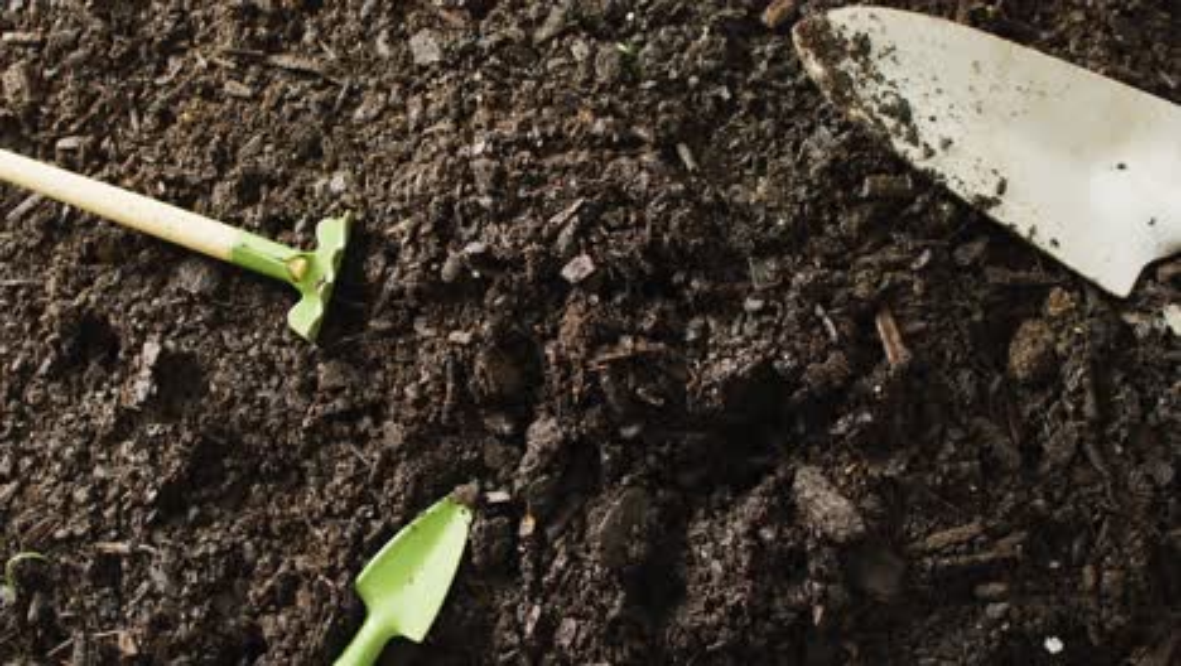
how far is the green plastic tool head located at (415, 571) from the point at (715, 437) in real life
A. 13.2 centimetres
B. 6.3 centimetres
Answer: A.
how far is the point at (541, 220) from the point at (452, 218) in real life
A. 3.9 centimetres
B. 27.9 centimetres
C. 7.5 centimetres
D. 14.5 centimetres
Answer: A.
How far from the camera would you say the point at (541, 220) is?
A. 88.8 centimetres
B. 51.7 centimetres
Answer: A.
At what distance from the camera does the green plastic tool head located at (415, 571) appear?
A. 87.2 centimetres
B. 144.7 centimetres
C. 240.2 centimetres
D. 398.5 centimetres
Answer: A.
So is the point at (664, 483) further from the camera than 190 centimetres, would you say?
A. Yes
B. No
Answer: B.
